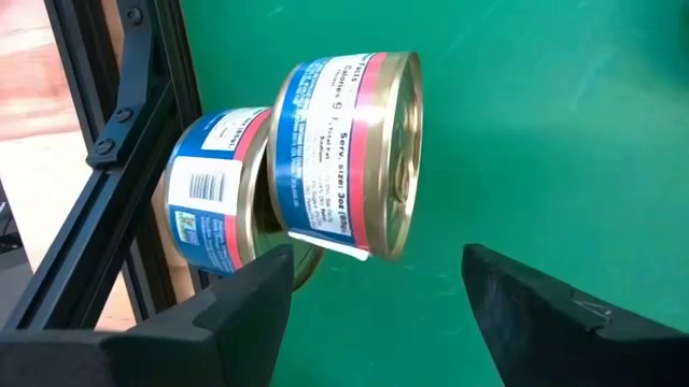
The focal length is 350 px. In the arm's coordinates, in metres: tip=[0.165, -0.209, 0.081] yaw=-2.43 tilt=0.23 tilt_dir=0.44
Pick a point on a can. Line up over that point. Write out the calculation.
Can: pixel (348, 116)
Going straight down, the gripper lands at: (384, 242)
Error right in the image ≈ -0.012 m
Error up in the image ≈ 0.042 m
Image right, in the arm's axes = (cos(yaw), sin(yaw)) = (cos(-2.43), sin(-2.43)) = (-0.757, -0.653)
Image up, in the arm's axes = (-sin(yaw), cos(yaw)) = (0.653, -0.757)
Move = error right * image right + error up * image up = -0.012 * (-0.757, -0.653) + 0.042 * (0.653, -0.757) = (0.037, -0.024) m
Target = tip + move = (0.165, -0.209) + (0.037, -0.024) = (0.202, -0.233) m
Distance to move = sqrt(0.037^2 + (-0.024)^2) = 0.044 m
Lined up before moving (within 0.02 m)? 0.044 >= 0.02, so no
